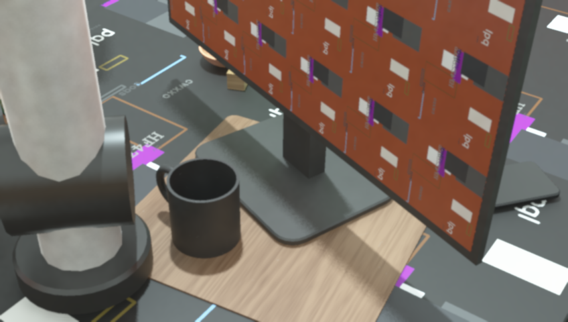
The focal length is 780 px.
The Euclidean distance from the mug at (202, 218) to the monitor at (371, 107) measures 209mm.
The Euclidean distance from the spot at pixel (137, 84) to the spot at pixel (370, 147) measures 468mm.
The Euclidean distance from the spot at pixel (103, 255) to the spot at pixel (12, 198) measures 119mm.
The Euclidean distance from the spot at pixel (224, 58) to the spot at pixel (77, 304) measures 380mm.
The depth of the mug at (202, 218) is 812mm.
In camera coordinates, the monitor at (371, 107) has a depth of 771mm.
Of the spot at pixel (224, 58) and the spot at pixel (370, 147), the one farther from the camera is the spot at pixel (224, 58).
